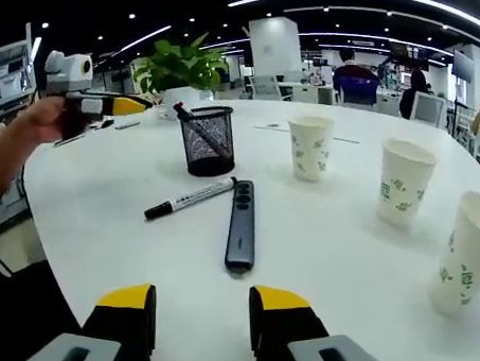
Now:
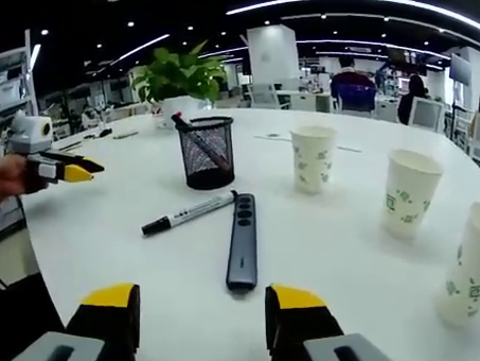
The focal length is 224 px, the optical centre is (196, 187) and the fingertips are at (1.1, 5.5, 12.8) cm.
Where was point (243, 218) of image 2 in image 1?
[242, 202]
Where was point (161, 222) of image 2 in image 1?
[163, 206]
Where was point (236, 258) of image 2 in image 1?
[235, 240]
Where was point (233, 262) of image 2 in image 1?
[232, 244]
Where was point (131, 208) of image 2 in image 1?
[134, 194]
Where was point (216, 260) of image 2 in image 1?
[215, 242]
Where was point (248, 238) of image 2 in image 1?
[246, 221]
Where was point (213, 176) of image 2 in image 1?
[214, 164]
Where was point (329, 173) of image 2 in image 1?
[326, 162]
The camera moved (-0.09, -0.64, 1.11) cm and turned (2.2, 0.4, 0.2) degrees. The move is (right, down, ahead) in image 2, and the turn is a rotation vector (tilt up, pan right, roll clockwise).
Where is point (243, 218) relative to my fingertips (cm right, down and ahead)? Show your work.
Same point in image 1: (242, 202)
Lens distortion: small
Corrected for the turn = (242, 202) rotated by (-2.2, -0.4, -0.2) degrees = (241, 210)
Parallax in y = 210 - 218 = -8 px, too small to triangulate
Depth: about 23.8 cm
Right of the camera = (x - centre x) * depth / focal length = (243 - 196) * 23.8 / 224 = 5.0 cm
Down from the camera = (y - centre y) * depth / focal length = (218 - 187) * 23.8 / 224 = 3.3 cm
From the fingertips = (right, down, depth) - fingertips = (5.0, 3.3, 23.8) - (1.1, 5.5, 12.8) = (3.9, -2.2, 11.0) cm
Is that point where the fingertips would close? no
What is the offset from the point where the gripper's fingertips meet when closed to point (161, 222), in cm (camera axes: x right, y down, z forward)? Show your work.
Same point in image 1: (163, 206)
Lens distortion: small
Corrected for the turn = (163, 206) rotated by (-2.2, -0.4, -0.2) degrees = (161, 215)
Parallax in y = 215 - 222 = -7 px, too small to triangulate
Depth: about 25.5 cm
Right of the camera = (x - centre x) * depth / focal length = (161 - 196) * 25.5 / 224 = -4.0 cm
Down from the camera = (y - centre y) * depth / focal length = (222 - 187) * 25.5 / 224 = 4.0 cm
From the fingertips = (right, down, depth) - fingertips = (-4.0, 4.0, 25.5) - (1.1, 5.5, 12.8) = (-5.1, -1.5, 12.7) cm
Is that point where the fingertips would close? no
